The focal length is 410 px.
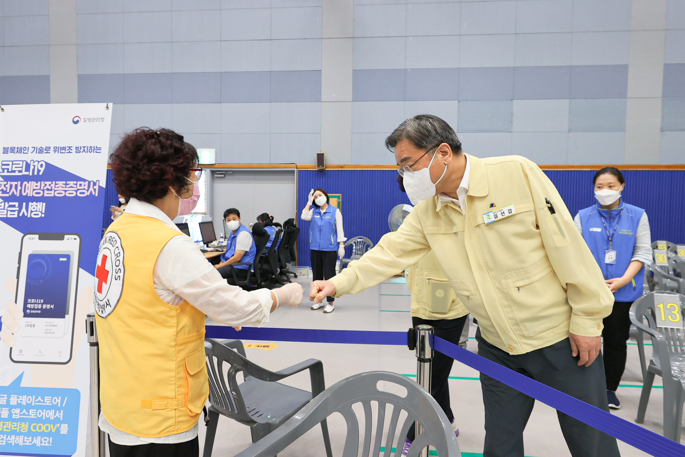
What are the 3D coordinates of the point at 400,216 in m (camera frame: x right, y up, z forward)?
(1.07, 0.22, 7.59)

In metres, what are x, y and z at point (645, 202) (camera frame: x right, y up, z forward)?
(6.46, 0.55, 8.70)

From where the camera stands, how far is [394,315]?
5.52 meters

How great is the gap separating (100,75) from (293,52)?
441 centimetres

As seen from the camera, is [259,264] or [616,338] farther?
[259,264]

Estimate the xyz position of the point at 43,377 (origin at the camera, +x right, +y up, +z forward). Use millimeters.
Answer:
(-1452, -723, 1986)

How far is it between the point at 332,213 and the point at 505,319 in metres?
4.82

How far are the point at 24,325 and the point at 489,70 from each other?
890 cm

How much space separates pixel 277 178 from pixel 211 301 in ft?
27.5

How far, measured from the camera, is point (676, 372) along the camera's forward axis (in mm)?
2436

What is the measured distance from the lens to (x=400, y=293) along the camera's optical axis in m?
7.12

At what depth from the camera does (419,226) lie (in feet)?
5.51

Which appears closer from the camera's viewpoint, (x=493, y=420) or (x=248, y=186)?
(x=493, y=420)

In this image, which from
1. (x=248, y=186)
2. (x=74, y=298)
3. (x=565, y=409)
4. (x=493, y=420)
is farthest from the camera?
(x=248, y=186)

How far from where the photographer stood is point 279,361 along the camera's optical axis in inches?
147

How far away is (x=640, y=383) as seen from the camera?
3.35 metres

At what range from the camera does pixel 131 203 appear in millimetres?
1229

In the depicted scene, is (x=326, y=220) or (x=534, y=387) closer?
(x=534, y=387)

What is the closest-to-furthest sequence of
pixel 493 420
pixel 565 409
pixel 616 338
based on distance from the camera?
1. pixel 565 409
2. pixel 493 420
3. pixel 616 338

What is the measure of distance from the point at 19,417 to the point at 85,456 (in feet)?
1.49

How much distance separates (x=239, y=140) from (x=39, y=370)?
302 inches

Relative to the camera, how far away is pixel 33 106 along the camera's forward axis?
6.70 ft

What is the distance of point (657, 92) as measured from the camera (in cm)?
831
